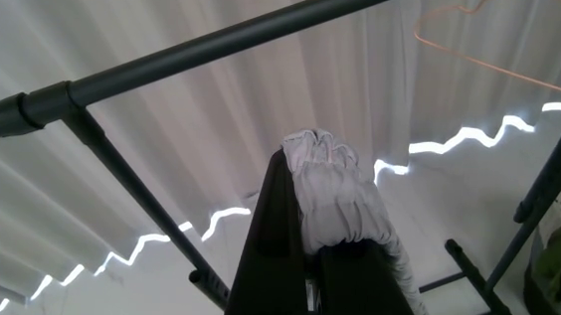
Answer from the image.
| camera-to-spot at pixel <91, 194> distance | 125.2cm |
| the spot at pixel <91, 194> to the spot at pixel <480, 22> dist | 158.4cm |
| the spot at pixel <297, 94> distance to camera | 119.1cm |
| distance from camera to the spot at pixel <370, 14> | 102.7cm |
